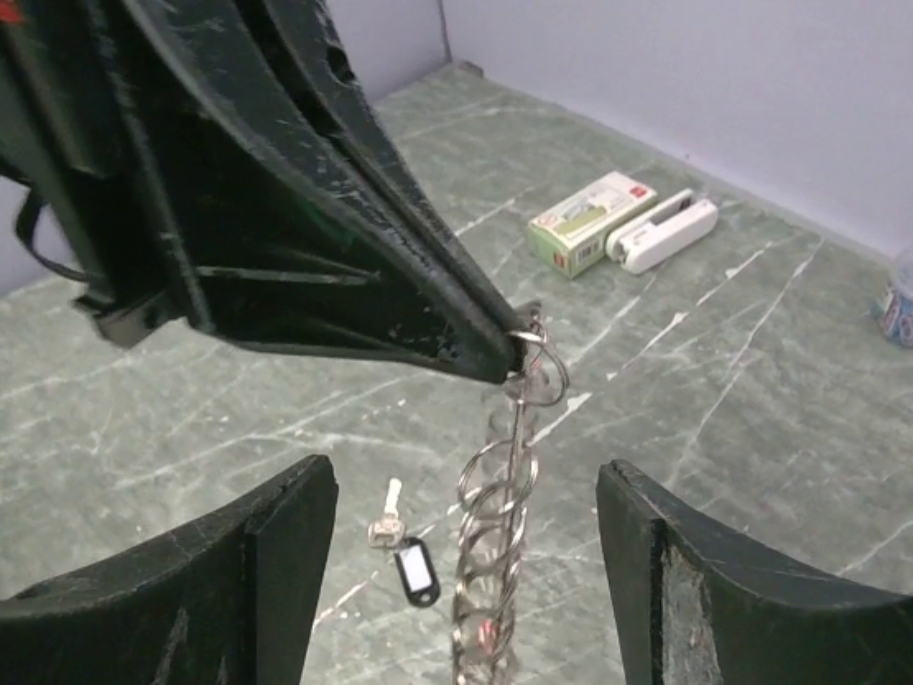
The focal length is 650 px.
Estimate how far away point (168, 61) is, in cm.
11.7
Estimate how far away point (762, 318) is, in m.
0.53
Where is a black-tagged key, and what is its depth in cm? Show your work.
Pixel: (415, 563)
Edges: (405, 537), (427, 604)
Size in pixels = √((427 − 405)² + (604 − 537)²) = 71 px
Physical size ≈ 4.7 cm
Depth = focal length × physical size / size in pixels = 650 × 4.7 / 71 = 43.0 cm
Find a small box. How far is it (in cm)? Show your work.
Pixel: (568, 234)
Edges: (539, 258), (647, 186)
Size in pixels = √((647 − 539)² + (258 − 186)²) = 130 px
Physical size ≈ 11.9 cm
Depth = focal length × physical size / size in pixels = 650 × 11.9 / 130 = 59.5 cm
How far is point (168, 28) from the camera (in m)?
0.12
